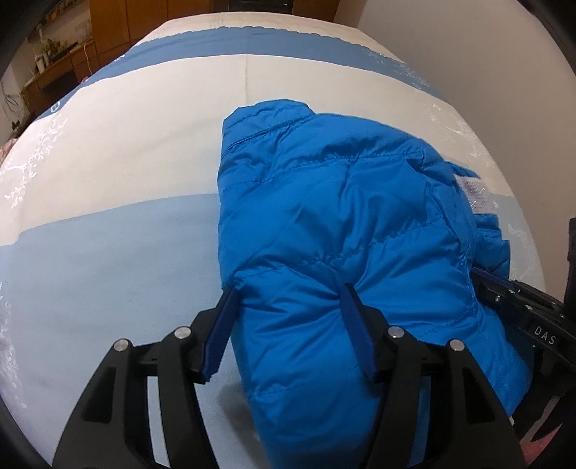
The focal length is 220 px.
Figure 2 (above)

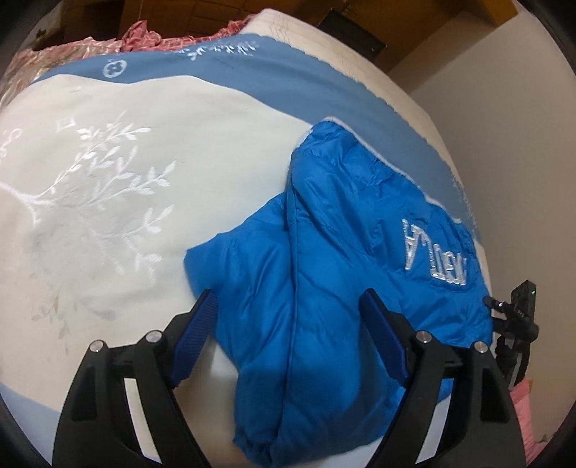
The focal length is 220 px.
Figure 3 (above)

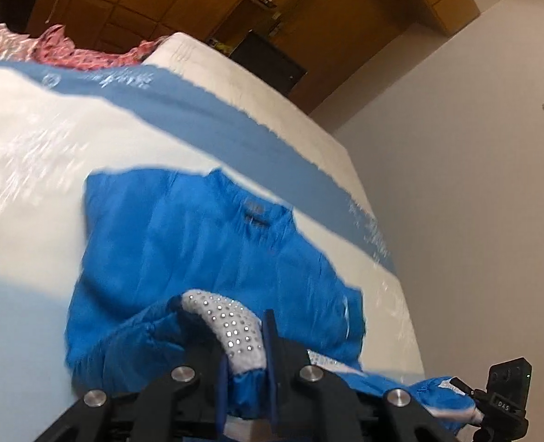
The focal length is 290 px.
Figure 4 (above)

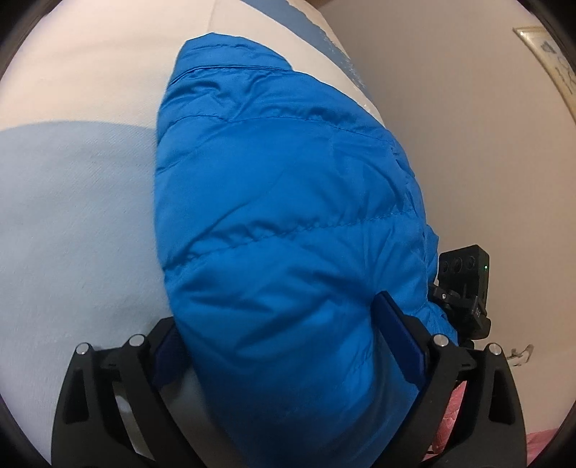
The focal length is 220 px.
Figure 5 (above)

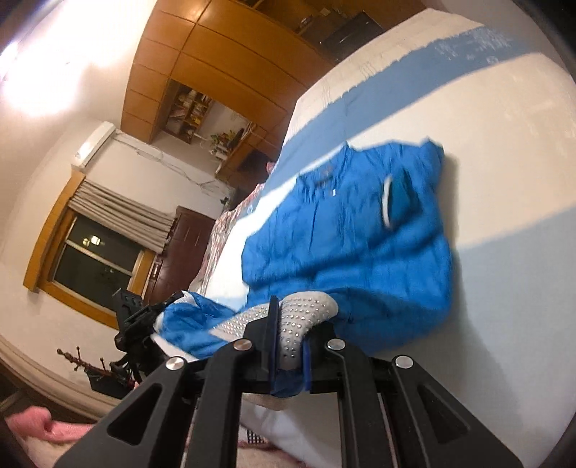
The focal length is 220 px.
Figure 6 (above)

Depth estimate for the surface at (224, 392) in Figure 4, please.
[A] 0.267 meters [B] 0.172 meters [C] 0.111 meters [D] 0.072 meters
[D]
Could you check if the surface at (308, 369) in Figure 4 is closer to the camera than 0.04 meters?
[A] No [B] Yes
[A]
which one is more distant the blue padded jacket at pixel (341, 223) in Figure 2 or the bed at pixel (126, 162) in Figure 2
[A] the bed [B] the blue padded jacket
[A]
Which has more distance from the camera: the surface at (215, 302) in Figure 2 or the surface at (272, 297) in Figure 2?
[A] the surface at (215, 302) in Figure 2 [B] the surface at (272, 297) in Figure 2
[A]
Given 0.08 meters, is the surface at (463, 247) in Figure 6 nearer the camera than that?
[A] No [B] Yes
[A]
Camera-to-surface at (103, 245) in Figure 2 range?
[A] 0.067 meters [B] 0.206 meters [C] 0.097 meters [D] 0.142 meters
[D]
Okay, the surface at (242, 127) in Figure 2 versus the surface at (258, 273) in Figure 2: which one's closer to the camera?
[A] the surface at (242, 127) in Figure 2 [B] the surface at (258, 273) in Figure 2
[B]
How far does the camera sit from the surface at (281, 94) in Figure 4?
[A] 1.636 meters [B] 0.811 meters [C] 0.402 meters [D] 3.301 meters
[A]
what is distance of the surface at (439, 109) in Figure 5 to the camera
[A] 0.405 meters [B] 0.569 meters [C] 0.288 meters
[B]
